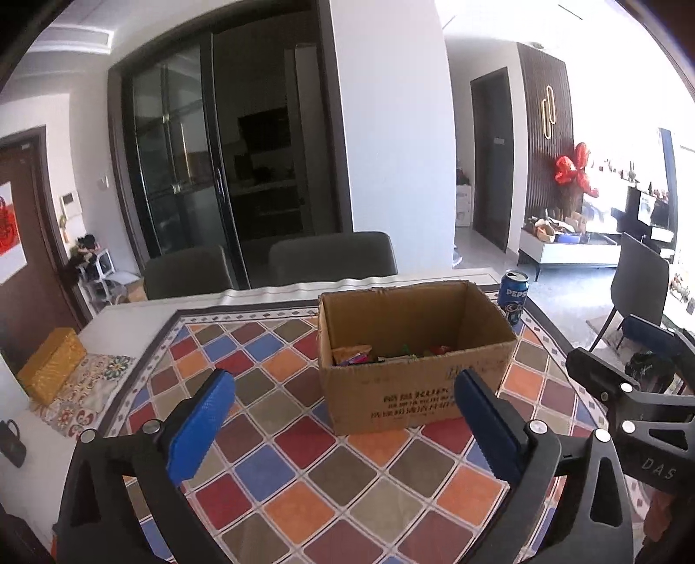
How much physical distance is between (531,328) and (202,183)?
1753 mm

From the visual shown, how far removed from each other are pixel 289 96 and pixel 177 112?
0.720 metres

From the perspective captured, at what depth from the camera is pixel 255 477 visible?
0.282m

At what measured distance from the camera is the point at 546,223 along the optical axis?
1784 mm

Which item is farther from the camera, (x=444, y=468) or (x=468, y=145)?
(x=468, y=145)

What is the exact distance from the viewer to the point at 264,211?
2.810m

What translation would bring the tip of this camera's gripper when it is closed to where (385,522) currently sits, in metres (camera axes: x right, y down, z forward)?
(0.048, 0.227, 0.092)

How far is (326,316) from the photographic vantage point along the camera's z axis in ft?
1.290

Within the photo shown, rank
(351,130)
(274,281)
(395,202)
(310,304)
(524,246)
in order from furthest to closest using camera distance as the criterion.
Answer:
(524,246), (395,202), (351,130), (274,281), (310,304)

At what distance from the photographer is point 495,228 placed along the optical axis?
287.3 cm

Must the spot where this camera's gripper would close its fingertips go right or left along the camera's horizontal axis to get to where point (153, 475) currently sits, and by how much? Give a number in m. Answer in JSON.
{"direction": "left", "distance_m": 0.051}

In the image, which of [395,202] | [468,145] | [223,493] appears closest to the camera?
[223,493]

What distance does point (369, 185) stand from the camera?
1.310 metres

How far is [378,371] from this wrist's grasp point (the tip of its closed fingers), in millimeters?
141

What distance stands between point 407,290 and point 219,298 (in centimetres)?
57.2

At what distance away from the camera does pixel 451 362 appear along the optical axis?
26.0cm

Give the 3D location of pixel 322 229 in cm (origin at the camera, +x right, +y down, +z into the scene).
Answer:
(-14.0, -41.6, 166.1)

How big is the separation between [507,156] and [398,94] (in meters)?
2.020

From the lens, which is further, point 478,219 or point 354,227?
point 478,219

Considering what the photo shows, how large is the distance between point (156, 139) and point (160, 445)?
193.8 centimetres

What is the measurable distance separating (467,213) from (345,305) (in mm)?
3534

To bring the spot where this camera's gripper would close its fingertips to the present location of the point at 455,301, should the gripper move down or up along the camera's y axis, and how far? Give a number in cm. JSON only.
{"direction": "up", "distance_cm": 2.5}

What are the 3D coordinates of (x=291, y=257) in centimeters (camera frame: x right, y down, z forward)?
(-15.3, -10.9, 75.7)

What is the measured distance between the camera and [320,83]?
110.2 cm

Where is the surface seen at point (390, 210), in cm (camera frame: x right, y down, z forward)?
(25.2, -45.8, 138.2)

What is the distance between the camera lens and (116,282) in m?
1.406

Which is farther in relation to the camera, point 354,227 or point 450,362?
point 354,227
